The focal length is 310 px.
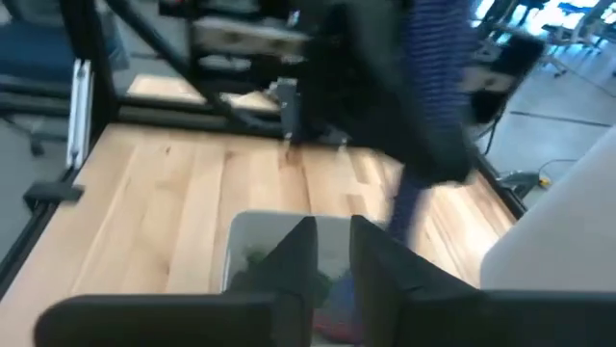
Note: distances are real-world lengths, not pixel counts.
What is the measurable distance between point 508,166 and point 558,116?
5.097 ft

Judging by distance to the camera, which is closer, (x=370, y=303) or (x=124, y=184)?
(x=370, y=303)

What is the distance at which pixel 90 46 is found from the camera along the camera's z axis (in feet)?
1.436

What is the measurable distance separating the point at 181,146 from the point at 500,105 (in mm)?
467

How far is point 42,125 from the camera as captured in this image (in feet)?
1.630

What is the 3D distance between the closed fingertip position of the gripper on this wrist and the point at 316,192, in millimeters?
400

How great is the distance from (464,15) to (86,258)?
41.8cm

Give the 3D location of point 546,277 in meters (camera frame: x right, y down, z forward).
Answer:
(0.137, 0.058, 0.175)

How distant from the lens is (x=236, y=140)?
56.3 centimetres

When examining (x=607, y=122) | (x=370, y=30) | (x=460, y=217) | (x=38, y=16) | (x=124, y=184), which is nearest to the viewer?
(x=370, y=30)

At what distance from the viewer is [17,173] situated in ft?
1.370

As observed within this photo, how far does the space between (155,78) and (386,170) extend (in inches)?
20.03

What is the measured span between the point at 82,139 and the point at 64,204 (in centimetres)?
10.8

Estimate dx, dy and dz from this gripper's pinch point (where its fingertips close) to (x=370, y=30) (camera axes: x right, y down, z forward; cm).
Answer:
(1.4, -7.4, 1.0)

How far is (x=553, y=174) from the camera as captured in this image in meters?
2.398

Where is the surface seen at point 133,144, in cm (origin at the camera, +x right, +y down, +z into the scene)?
(-27.9, -5.1, 50.2)

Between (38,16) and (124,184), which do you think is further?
(38,16)

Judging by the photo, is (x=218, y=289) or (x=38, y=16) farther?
(x=38, y=16)

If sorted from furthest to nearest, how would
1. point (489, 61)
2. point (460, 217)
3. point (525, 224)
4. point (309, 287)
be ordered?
1. point (460, 217)
2. point (525, 224)
3. point (489, 61)
4. point (309, 287)

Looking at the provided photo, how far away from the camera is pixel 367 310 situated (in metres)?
0.085

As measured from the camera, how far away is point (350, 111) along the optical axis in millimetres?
138

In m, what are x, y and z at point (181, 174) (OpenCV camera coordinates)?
(-0.189, -0.001, 0.474)

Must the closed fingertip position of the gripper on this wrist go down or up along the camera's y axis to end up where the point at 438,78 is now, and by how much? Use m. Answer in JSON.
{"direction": "up", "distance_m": 0.053}

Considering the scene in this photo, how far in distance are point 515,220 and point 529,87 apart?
4198 mm

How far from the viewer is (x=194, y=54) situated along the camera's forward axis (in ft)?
0.466

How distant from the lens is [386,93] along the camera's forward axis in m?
0.117

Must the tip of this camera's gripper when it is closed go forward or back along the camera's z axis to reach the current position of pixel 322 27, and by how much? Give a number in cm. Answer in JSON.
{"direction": "forward", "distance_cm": 2.0}
